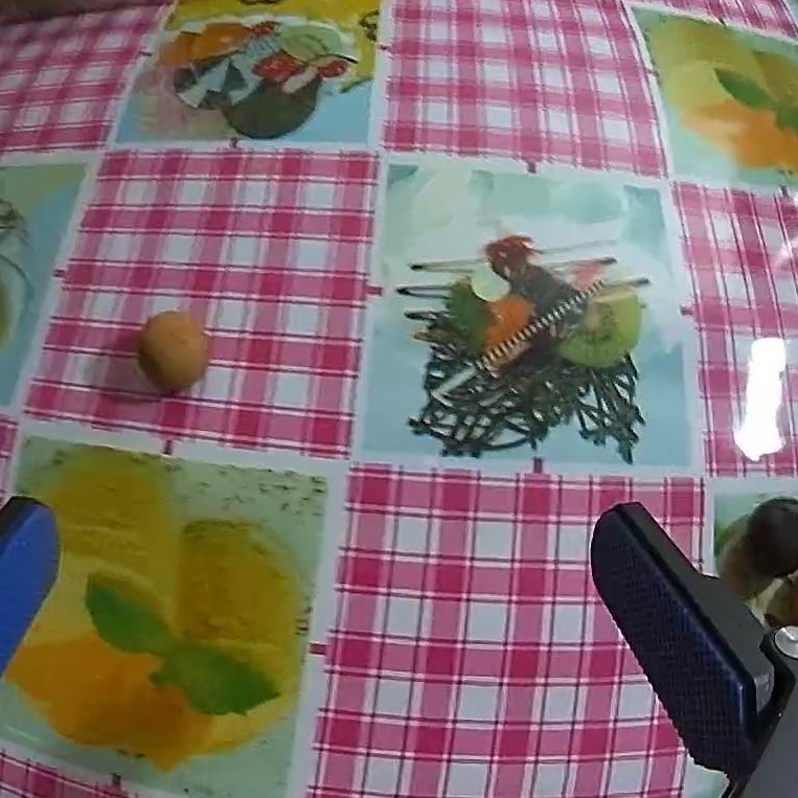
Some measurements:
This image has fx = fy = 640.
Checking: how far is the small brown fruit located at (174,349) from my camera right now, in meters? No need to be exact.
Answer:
Estimated at 0.21 m.
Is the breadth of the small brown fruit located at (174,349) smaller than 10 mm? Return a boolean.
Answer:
false
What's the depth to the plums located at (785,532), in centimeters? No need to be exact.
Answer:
Roughly 16 cm from the viewpoint.
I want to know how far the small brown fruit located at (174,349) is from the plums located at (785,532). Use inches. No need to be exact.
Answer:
Around 8 in.
